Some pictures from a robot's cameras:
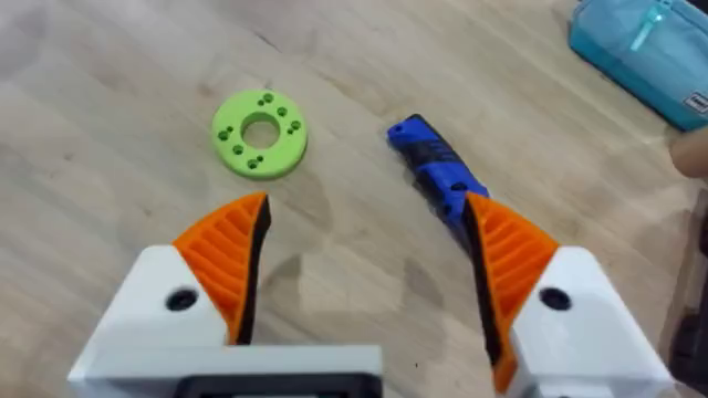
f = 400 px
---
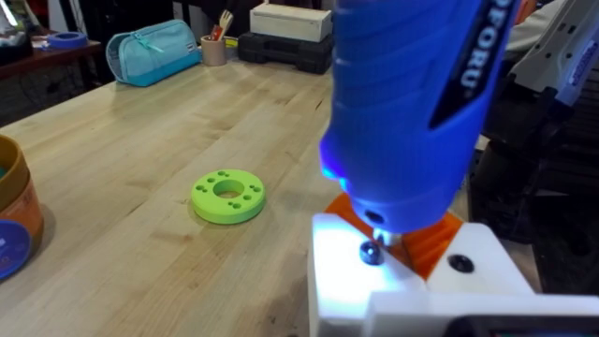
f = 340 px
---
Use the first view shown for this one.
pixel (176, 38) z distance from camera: 292 mm.
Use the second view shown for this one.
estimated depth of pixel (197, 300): 308 mm.
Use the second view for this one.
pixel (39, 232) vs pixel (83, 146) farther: Pixel (83, 146).
